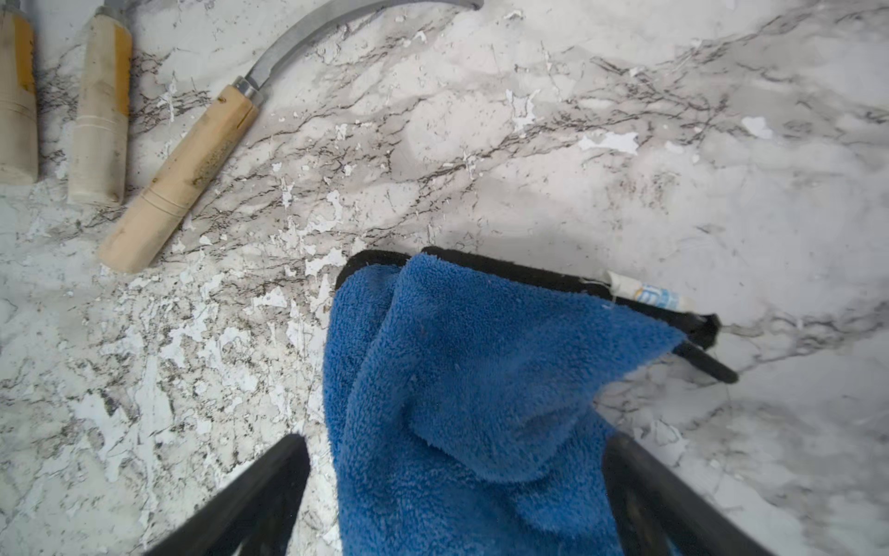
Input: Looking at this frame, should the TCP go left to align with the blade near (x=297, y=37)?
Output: yep
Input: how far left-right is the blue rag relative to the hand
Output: Roughly 0.4 inches right for the blue rag.
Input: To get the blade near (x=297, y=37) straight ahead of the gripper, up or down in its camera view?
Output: Move up in the image.
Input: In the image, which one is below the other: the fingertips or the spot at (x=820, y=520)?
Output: The spot at (x=820, y=520) appears below the fingertips in the image.
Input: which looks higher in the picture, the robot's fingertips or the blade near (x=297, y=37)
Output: In the picture, the blade near (x=297, y=37) appears higher than the robot's fingertips.
